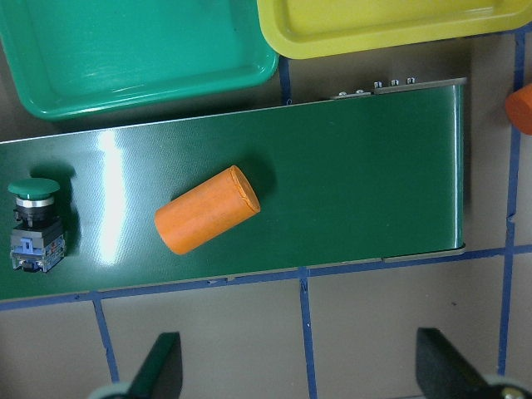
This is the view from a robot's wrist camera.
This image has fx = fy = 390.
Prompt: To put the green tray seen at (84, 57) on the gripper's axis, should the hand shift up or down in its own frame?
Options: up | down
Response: up

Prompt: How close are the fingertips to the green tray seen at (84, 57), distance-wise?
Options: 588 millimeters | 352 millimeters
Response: 352 millimeters

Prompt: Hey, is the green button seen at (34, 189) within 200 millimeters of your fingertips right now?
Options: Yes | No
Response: No

